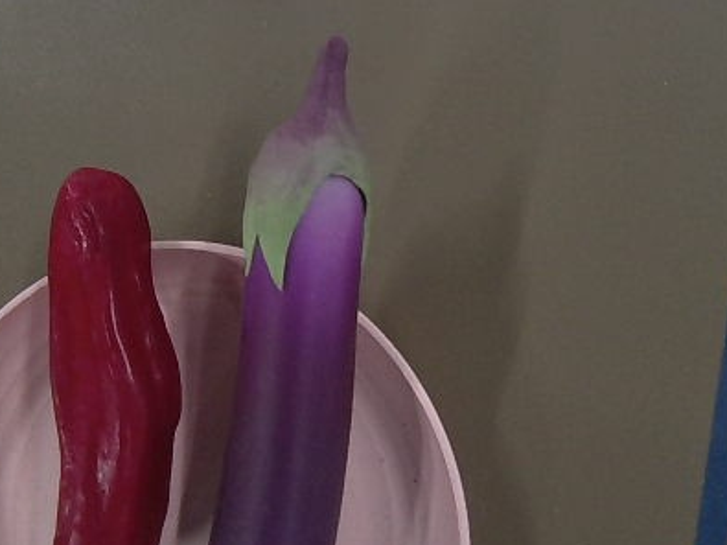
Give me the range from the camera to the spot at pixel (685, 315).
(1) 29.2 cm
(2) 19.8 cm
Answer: 1
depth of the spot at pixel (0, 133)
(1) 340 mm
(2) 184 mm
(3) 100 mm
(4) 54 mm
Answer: 1
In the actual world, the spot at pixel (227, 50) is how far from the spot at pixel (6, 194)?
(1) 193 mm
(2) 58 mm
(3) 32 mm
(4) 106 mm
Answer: 4
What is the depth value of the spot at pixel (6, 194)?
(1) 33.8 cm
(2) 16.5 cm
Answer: 1
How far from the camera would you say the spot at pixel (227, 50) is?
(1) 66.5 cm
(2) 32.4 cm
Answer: 2
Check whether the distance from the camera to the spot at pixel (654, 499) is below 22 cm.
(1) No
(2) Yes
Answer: 1
